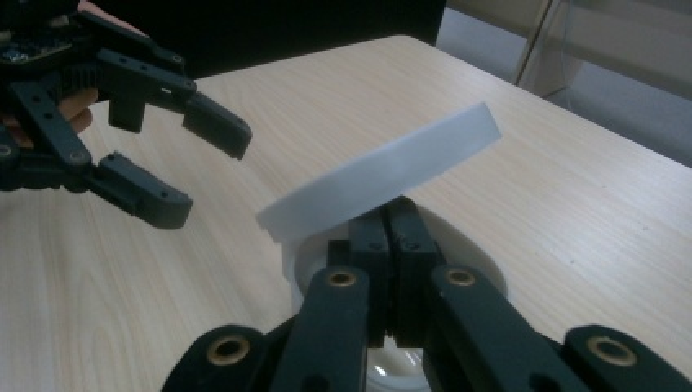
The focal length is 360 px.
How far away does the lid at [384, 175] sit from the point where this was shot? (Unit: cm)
8.6
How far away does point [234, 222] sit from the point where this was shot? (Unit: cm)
28.3
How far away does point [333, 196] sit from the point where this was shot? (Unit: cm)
8.9
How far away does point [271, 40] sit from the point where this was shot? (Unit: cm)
91.1
